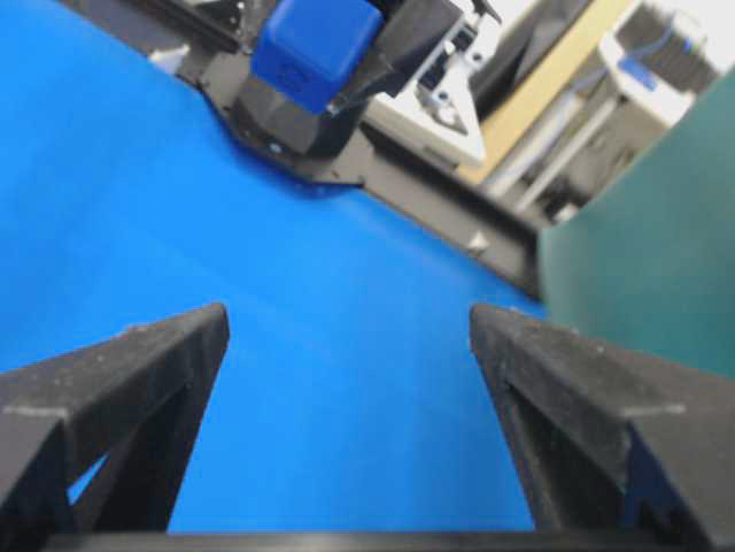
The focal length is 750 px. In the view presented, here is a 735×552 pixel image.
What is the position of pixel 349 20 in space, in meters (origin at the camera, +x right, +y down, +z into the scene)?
(-0.005, -0.108, 0.304)

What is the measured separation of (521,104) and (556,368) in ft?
7.77

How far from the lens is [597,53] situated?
7.489 ft

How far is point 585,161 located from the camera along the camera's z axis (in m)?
2.80

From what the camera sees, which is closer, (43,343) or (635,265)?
(43,343)

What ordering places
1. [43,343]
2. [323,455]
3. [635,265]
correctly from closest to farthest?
[43,343], [323,455], [635,265]

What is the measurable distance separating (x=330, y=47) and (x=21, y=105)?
14.97 inches

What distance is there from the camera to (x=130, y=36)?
75.0 cm

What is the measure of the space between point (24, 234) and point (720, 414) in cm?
49.4

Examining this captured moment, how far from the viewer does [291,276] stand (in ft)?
2.09

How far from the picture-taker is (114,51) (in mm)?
699

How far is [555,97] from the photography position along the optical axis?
2361mm

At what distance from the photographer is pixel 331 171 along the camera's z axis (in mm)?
750

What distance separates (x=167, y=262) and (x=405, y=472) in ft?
0.79

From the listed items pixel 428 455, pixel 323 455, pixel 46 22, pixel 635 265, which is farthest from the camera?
pixel 635 265

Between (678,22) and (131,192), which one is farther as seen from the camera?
(678,22)

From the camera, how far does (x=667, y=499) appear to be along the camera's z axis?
0.259 ft

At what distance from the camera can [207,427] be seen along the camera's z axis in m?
0.49

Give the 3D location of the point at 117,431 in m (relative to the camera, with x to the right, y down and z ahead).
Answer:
(-0.033, 0.020, 0.100)

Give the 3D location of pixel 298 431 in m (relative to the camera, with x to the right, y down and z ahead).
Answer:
(-0.046, 0.104, 0.533)

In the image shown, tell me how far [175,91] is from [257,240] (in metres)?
0.19

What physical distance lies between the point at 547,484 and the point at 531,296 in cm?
75.5

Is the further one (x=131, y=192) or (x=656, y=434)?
(x=131, y=192)
